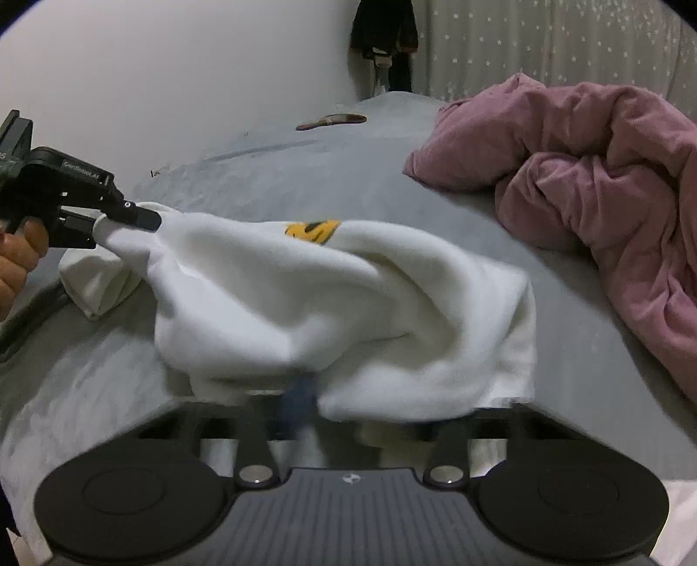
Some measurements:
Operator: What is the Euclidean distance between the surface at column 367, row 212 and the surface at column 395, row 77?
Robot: 2255 mm.
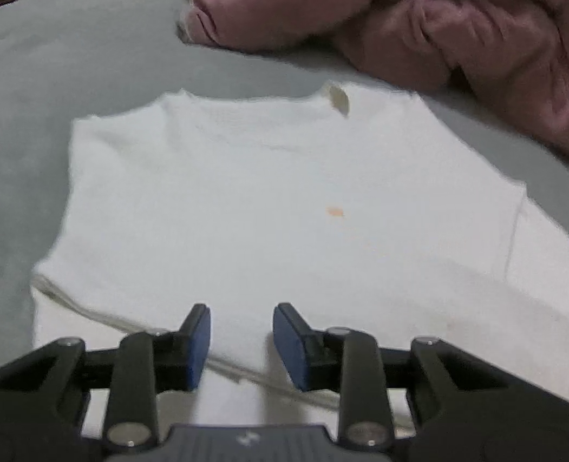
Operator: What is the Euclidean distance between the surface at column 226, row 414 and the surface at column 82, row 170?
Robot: 168 mm.
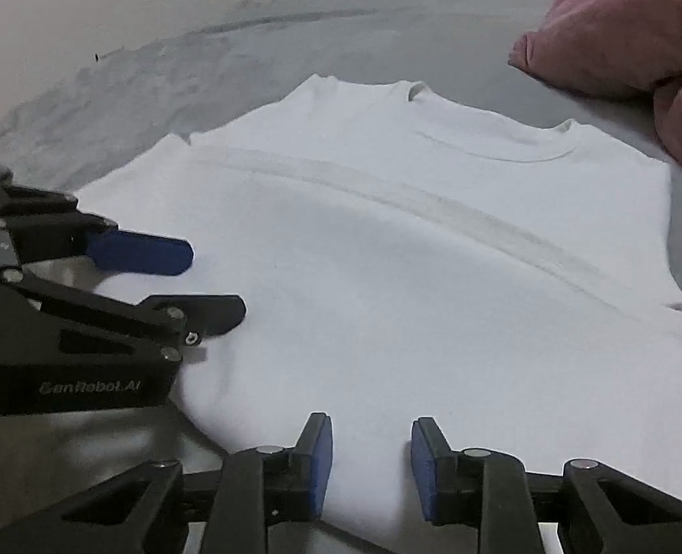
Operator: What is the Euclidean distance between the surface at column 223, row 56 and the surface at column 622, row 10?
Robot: 418 mm.
